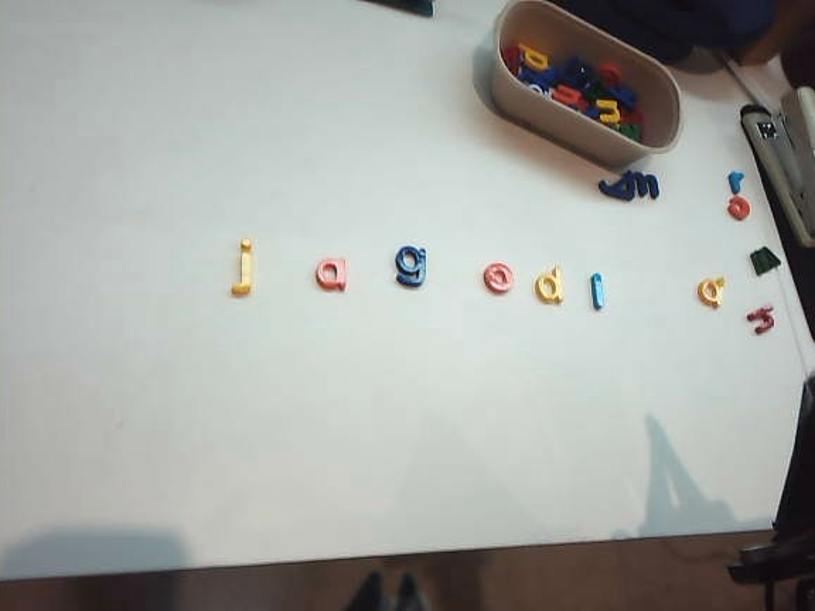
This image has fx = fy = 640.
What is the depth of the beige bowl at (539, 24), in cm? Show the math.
Real size ≈ 18.5 cm
Edge pixels: (495, 42), (676, 135)
Size in the image = √((676 − 495)² + (135 − 42)²) = 203 px
Distance = focal length × real size ÷ size in the image = 640 × 18.5 ÷ 203 = 58.3 cm
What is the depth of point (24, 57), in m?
0.447
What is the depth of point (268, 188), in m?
0.476
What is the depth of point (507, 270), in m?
0.521
